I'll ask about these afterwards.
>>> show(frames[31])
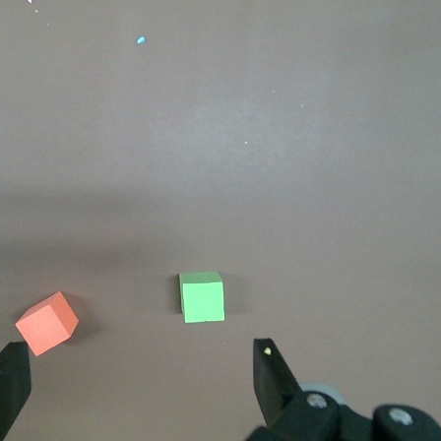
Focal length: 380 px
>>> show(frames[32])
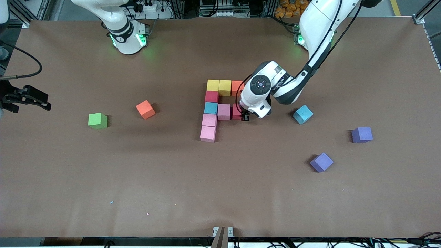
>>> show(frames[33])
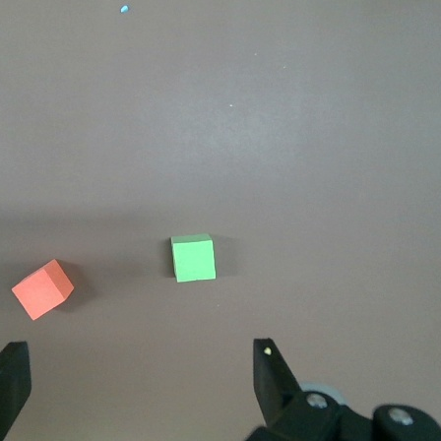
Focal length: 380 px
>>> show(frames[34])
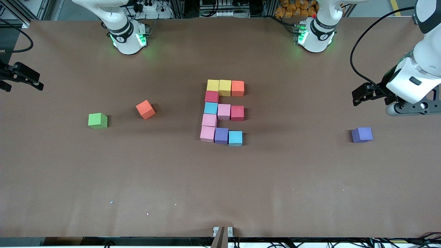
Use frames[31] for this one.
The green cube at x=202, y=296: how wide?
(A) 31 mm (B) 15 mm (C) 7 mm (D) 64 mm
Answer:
(D)
